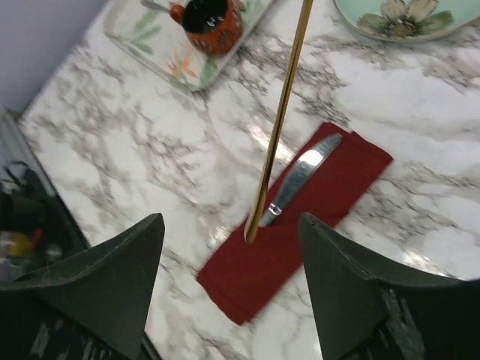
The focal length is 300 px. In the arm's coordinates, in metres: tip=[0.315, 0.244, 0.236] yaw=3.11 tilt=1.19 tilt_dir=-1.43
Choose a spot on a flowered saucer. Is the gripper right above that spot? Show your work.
Flowered saucer: at (388, 20)
Where the gripper would land: (310, 246)
Gap right in the image ≈ 0.117 m
Gap up in the image ≈ 0.261 m
Image right, in the arm's axes = (cos(yaw), sin(yaw)) = (cos(3.11), sin(3.11)) = (-1.000, 0.032)
Image up, in the arm's axes = (-sin(yaw), cos(yaw)) = (-0.032, -1.000)
Move = gap right × image right + gap up × image up = 0.117 × (-1.000, 0.032) + 0.261 × (-0.032, -1.000) = (-0.125, -0.257) m
Goal = tip + move = (0.315, 0.244) + (-0.125, -0.257) = (0.190, -0.013) m
Distance to move = √((-0.125)² + (-0.257)²) = 0.286 m
Lined up (within 0.02 m)? 0.286 ≥ 0.02, so no
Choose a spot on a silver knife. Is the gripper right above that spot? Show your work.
Silver knife: at (309, 163)
Where the gripper would land: (310, 246)
Gap right in the image ≈ 0.009 m
Gap up in the image ≈ 0.093 m
Image right, in the arm's axes = (cos(yaw), sin(yaw)) = (cos(3.11), sin(3.11)) = (-1.000, 0.032)
Image up, in the arm's axes = (-sin(yaw), cos(yaw)) = (-0.032, -1.000)
Move = gap right × image right + gap up × image up = 0.009 × (-1.000, 0.032) + 0.093 × (-0.032, -1.000) = (-0.012, -0.093) m
Goal = tip + move = (0.315, 0.244) + (-0.012, -0.093) = (0.303, 0.151) m
Distance to move = √((-0.012)² + (-0.093)²) = 0.094 m
Lined up (within 0.02 m)? 0.094 ≥ 0.02, so no
